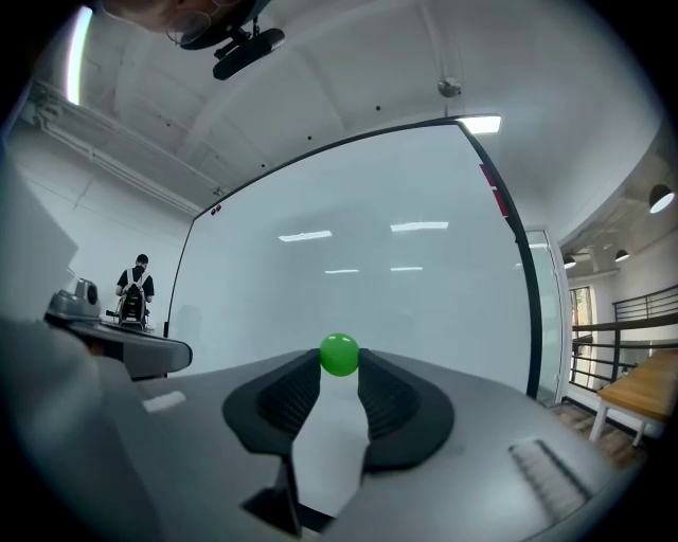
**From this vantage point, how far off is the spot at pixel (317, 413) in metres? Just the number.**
0.201

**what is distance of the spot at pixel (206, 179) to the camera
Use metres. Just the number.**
1.981

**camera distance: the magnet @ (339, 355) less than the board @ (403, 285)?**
Yes

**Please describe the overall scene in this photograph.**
A black two-fingered gripper holds a green ball above a grey surface, in front of a large whiteboard that reflects the ceiling lights. A person in dark clothing and a cap stands in the background on the left. On the right, there are a glass door, a dark railing and a table with a wooden top.

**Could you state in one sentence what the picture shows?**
The picture shows a wide-angle view of a gripper holding a green ball in front of a large whiteboard in a white-walled indoor space.

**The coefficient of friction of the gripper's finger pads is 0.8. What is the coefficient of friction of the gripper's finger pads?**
It is 0.8.

